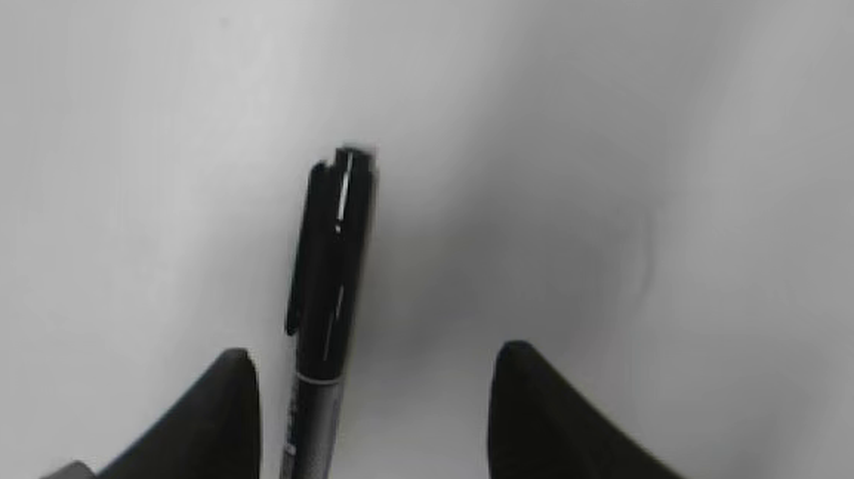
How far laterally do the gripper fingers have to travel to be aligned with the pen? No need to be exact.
Something like 7 mm to the left.
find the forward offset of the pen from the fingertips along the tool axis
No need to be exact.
The pen: 38 mm.
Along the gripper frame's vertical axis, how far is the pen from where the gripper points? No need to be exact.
You need 18 mm up.
